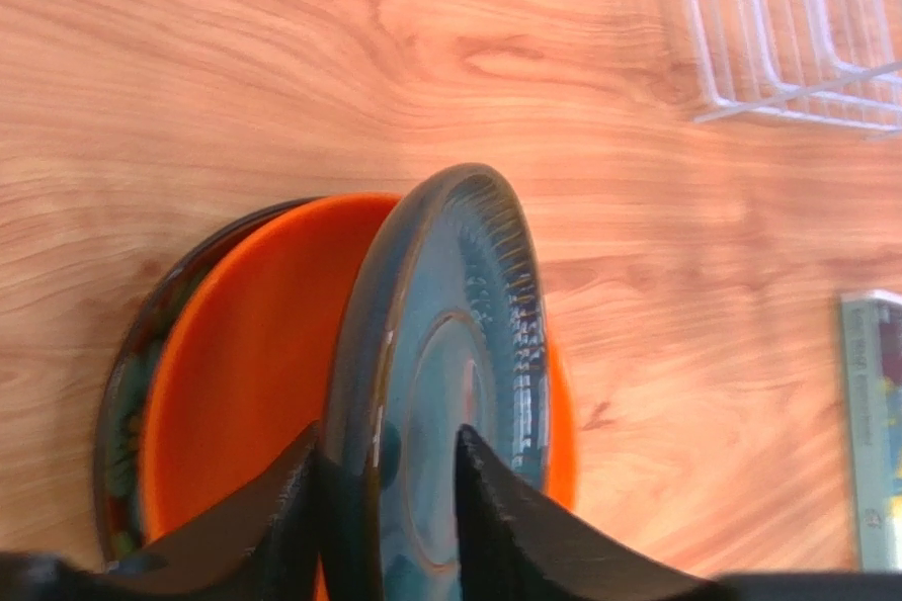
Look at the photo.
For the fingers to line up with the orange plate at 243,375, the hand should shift 4.1 centimeters left.
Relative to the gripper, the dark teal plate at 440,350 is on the right.
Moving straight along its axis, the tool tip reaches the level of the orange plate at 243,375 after 3.1 centimeters.
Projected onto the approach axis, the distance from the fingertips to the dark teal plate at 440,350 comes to 2.9 centimeters.
